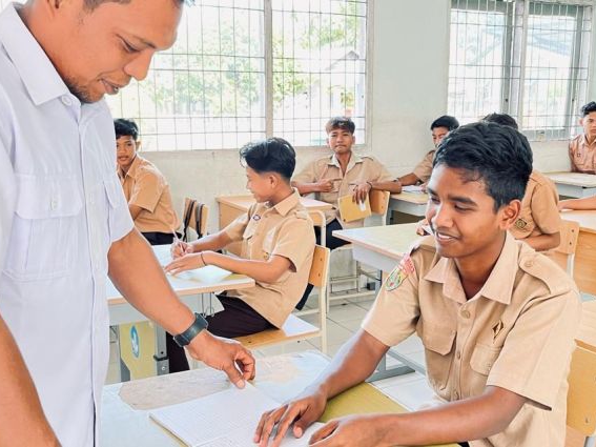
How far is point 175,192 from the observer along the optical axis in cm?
430

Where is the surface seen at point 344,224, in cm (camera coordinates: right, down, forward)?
(32, 1, 437)

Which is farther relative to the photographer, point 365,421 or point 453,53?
point 453,53

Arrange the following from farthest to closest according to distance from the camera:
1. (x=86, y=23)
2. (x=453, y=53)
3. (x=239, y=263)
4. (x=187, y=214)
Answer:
1. (x=453, y=53)
2. (x=187, y=214)
3. (x=239, y=263)
4. (x=86, y=23)

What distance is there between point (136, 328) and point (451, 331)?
160 centimetres

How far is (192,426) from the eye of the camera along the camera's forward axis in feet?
3.56

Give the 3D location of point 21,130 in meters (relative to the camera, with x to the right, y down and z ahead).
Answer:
(-0.32, -0.11, 0.75)

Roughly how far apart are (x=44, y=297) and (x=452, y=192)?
825mm

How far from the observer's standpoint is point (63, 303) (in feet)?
2.71

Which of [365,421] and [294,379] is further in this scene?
[294,379]

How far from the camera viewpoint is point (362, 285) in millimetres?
4736

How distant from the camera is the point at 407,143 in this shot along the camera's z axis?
5.02m

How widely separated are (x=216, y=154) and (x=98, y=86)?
11.7 feet

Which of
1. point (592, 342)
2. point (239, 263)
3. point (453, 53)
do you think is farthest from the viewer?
point (453, 53)

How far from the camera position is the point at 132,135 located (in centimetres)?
368

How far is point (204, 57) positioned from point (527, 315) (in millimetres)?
3470

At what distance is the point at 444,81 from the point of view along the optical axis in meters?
5.04

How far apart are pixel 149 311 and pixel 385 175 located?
143 inches

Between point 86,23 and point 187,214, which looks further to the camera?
point 187,214

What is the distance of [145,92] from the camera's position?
13.6 ft

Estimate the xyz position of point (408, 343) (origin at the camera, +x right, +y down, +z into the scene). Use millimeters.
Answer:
(597, 648, 3433)

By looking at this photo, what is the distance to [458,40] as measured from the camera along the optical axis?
5088 millimetres

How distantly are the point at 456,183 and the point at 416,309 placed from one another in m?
0.31
